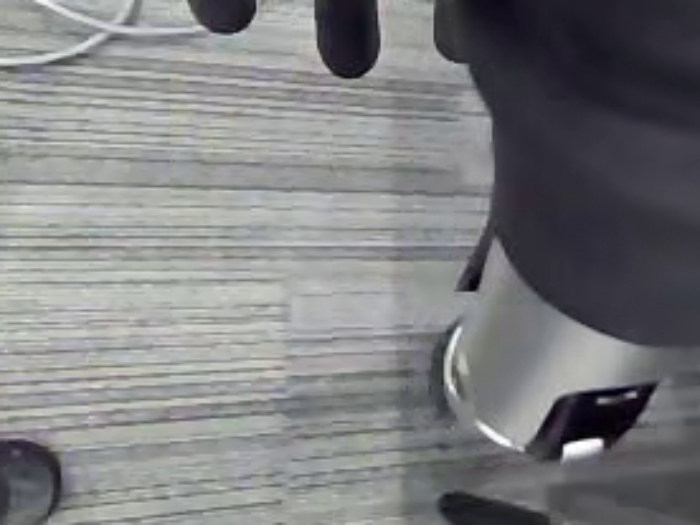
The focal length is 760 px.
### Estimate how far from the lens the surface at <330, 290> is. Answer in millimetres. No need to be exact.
654 mm

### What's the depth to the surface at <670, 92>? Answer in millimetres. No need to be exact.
60 mm

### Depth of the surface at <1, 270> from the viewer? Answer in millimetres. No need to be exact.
612 mm

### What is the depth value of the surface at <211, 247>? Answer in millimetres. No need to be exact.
641 mm

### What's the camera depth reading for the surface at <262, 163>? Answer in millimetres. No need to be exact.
654 mm

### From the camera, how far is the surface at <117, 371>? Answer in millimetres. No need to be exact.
620 mm

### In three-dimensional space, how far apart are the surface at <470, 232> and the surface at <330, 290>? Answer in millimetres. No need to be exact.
141 mm

